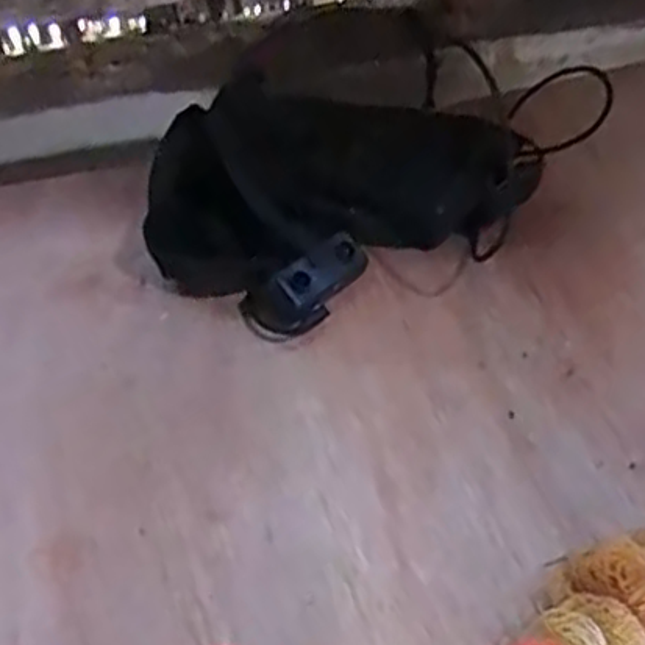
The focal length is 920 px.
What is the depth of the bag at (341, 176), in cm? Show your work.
Opposite edges: (147, 250), (540, 163)
Actual size ≈ 39.8 cm
Apparent size = sqrt((540 - 147)^2 + (250 - 163)^2) = 403 px
Distance from the camera = focal length * actual size / apparent size = 920 * 39.8 / 403 = 90.9 cm
